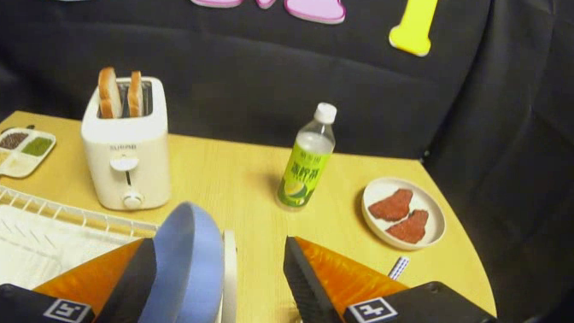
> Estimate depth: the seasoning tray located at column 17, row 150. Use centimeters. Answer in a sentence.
The distance from the camera to the seasoning tray located at column 17, row 150 is 35.1 cm.
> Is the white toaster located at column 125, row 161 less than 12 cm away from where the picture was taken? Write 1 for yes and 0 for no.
0
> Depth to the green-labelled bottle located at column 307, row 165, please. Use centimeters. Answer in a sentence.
From where the picture was taken, the green-labelled bottle located at column 307, row 165 is about 39.9 cm away.
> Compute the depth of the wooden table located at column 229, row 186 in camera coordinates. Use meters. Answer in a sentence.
The wooden table located at column 229, row 186 sits 0.477 m from the camera.
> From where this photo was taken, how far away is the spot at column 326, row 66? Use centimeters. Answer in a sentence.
From the viewpoint of this photo, the spot at column 326, row 66 is 60.2 cm away.
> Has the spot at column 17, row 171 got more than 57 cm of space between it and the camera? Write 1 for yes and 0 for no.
0
